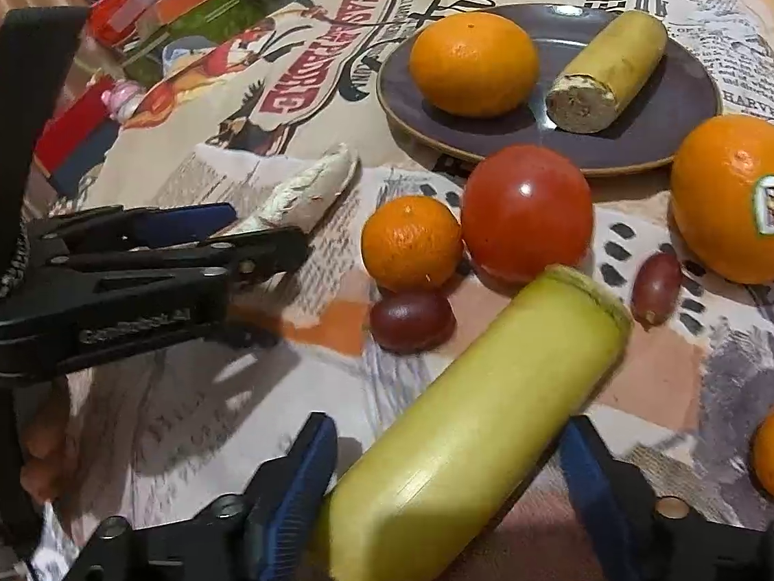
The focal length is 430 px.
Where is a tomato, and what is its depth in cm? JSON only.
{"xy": [525, 198], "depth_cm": 12.6}
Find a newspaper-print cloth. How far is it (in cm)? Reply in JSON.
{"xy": [685, 399], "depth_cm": 12.5}
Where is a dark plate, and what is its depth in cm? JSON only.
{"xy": [678, 95], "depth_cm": 18.0}
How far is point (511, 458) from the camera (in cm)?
10.1
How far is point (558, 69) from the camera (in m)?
0.21
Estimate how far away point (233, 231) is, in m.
0.16
